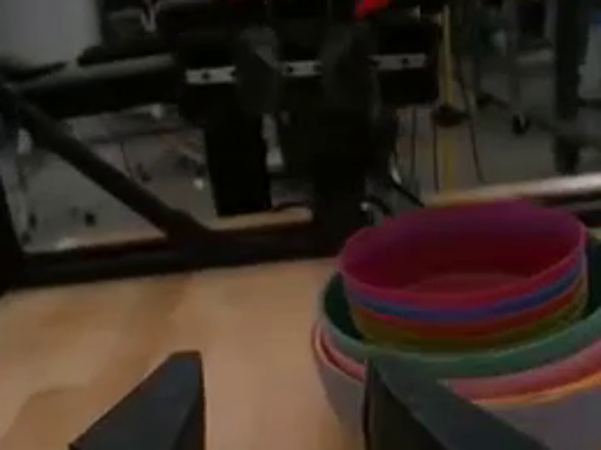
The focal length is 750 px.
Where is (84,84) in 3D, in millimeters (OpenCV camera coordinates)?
(-324, -210, 1101)

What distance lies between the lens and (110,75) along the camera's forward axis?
3.635 feet

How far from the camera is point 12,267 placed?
78.5cm

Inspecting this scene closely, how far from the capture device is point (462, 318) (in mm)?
356

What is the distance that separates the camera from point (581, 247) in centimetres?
37.1

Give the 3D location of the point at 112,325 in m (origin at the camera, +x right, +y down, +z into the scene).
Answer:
(-0.172, 0.092, 0.666)

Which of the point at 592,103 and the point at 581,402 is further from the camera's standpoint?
the point at 592,103

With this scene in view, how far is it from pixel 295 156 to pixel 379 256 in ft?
1.040

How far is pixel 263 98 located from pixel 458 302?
239 millimetres

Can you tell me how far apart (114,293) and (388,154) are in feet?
1.019

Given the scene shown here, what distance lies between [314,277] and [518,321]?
37.5 centimetres

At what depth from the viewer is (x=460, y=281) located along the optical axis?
1.482 feet

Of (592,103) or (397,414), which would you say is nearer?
(397,414)

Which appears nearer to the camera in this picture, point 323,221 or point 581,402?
point 581,402

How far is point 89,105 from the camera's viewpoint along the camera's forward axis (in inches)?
43.80

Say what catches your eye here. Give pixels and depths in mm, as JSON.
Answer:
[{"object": "bowls", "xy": [490, 311], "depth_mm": 353}]

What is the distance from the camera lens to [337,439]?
438 millimetres

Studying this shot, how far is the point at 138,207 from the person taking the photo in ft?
2.524
